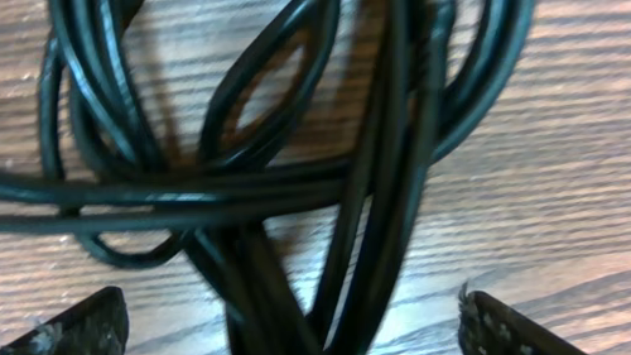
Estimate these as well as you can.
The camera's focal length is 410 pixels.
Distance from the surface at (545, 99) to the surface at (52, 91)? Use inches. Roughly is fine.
5
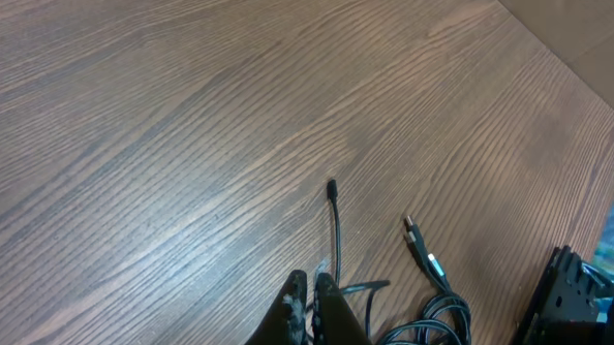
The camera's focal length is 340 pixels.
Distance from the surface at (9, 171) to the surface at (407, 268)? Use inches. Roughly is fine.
17
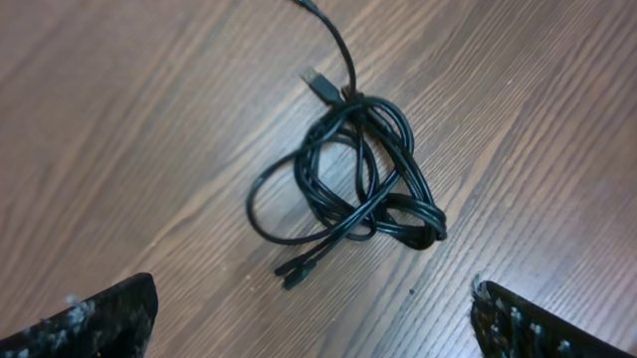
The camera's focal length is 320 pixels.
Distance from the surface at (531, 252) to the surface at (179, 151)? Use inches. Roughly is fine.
12
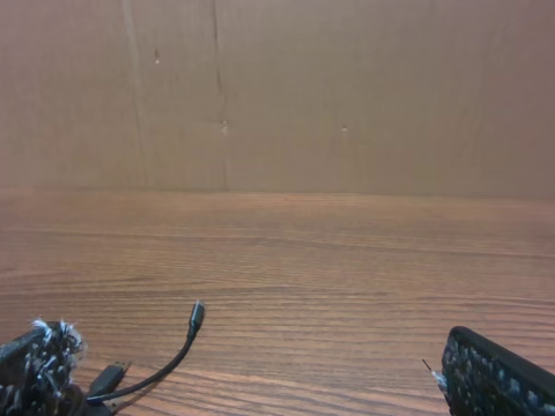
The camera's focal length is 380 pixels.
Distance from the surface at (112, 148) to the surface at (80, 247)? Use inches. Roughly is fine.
9
